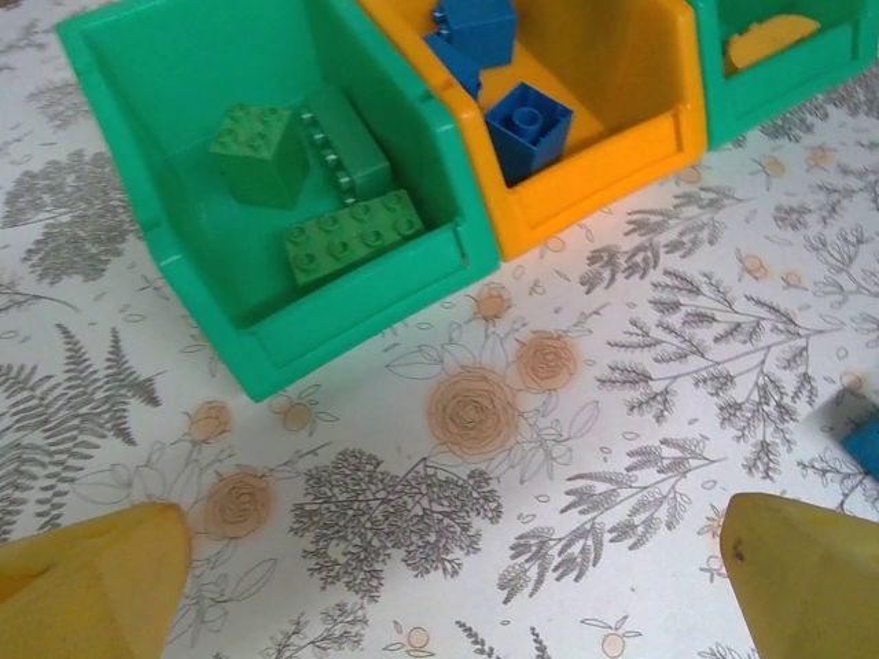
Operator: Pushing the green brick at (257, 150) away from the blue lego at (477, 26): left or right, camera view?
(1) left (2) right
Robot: (1)
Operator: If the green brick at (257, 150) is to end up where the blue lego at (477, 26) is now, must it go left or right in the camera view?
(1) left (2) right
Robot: (2)
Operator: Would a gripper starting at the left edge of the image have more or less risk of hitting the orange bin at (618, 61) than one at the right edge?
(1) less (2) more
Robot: (1)
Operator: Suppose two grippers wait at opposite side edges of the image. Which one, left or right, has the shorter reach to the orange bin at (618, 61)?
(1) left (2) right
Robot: (2)
